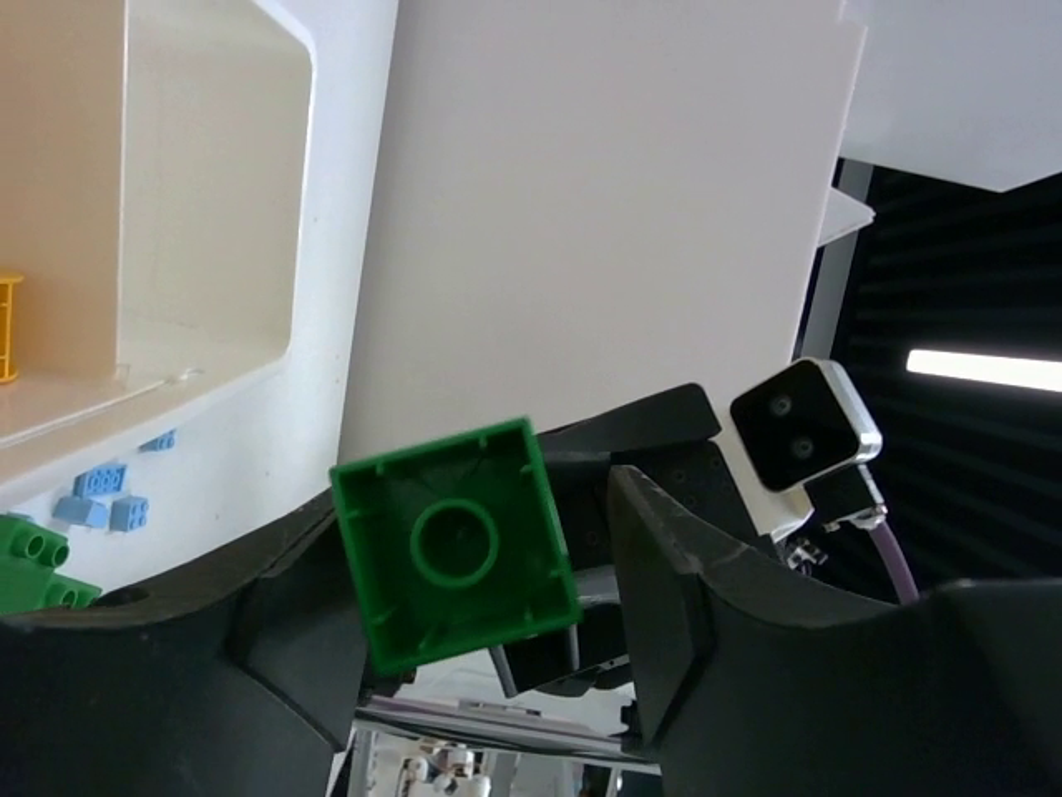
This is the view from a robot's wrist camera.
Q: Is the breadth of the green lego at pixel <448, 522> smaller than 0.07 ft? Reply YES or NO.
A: NO
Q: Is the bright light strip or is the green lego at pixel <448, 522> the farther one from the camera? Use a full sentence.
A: Checking the bright light strip against the green lego at pixel <448, 522>, the farther from the camera turns out to be the bright light strip.
